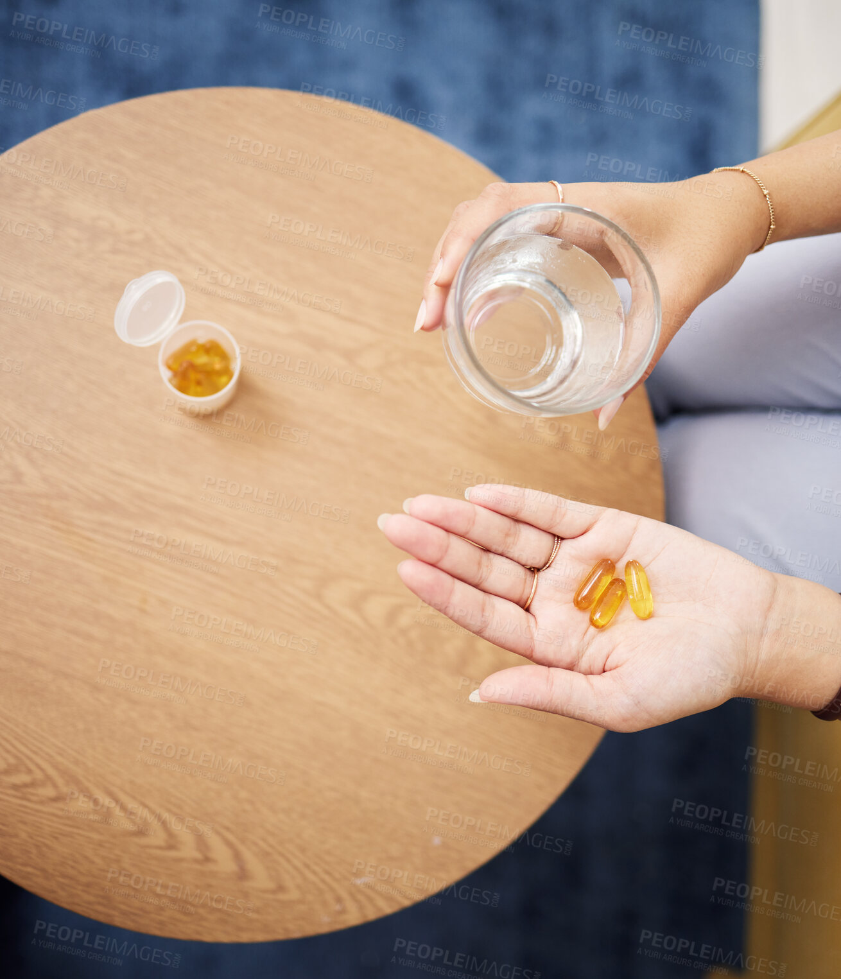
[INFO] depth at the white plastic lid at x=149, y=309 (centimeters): 38.2
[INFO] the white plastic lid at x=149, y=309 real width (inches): 1.4
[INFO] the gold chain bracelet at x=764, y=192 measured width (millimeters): 2
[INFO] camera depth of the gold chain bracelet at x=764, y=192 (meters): 0.386
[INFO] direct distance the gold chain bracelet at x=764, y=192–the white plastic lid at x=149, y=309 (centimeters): 28.3
